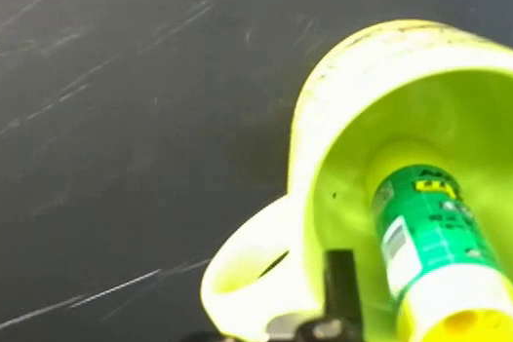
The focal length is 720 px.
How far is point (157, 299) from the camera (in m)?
0.283
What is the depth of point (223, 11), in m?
0.245
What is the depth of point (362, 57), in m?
0.199
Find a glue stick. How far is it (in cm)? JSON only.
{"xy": [467, 329], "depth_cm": 16.5}
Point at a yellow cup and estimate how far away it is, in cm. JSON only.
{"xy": [511, 108], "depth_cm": 24.3}
